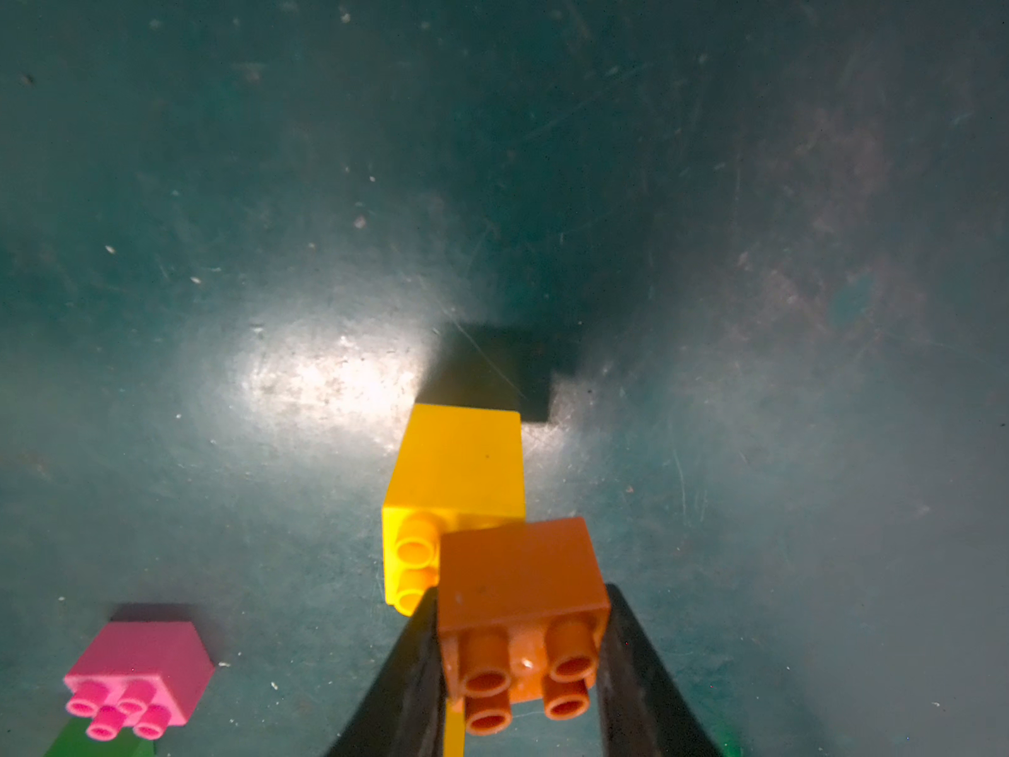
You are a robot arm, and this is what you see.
Which side of the pink brick at [137, 679], left or right in the camera view, faces away from the orange square brick at [524, 605]? Answer: left
After exchanging the positions of the orange square brick at [524, 605] and the pink brick at [137, 679], would the camera see the pink brick at [137, 679] as the more distant of the two? Answer: no
Would pushing the orange square brick at [524, 605] to the right, as seen from the camera, move it toward the pink brick at [137, 679]? Answer: no
With view-space z negative in front of the camera, would the pink brick at [137, 679] or the orange square brick at [524, 605] have a z of greater magnitude? Answer the orange square brick at [524, 605] or the pink brick at [137, 679]. Answer: the pink brick
